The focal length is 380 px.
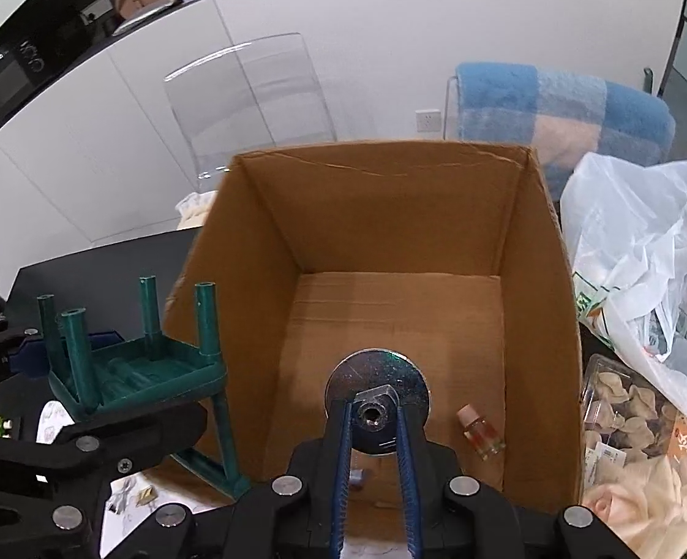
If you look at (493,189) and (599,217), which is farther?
(599,217)

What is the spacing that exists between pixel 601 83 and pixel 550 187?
23.6 cm

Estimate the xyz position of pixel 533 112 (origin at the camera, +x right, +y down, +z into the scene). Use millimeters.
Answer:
(310, -289, 533)

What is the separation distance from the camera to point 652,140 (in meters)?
0.463

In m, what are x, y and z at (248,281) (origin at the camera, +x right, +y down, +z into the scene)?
(-0.094, 0.000, 0.367)

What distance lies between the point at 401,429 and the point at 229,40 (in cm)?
121.5

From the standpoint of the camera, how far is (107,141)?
1.241 m

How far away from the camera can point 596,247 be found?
1.235ft

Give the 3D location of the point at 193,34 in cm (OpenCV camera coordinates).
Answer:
(-47.1, -76.3, 92.0)

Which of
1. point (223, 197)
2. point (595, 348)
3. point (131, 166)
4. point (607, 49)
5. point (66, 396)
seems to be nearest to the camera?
point (66, 396)

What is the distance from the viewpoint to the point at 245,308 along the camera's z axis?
0.361m

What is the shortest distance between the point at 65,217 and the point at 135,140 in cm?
77.2

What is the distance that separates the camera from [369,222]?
1.306 ft

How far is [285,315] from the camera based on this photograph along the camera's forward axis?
457 mm

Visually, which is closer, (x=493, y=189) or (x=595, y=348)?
(x=493, y=189)

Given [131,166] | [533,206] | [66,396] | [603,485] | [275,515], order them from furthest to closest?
1. [131,166]
2. [533,206]
3. [603,485]
4. [66,396]
5. [275,515]

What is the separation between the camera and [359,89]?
3.689 ft

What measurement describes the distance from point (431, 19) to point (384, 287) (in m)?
0.899

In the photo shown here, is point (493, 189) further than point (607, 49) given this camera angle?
No

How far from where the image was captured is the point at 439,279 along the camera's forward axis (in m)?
0.456

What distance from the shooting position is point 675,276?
33.7cm

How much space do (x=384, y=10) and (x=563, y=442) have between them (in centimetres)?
111.3

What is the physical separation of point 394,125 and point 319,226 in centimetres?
97.7
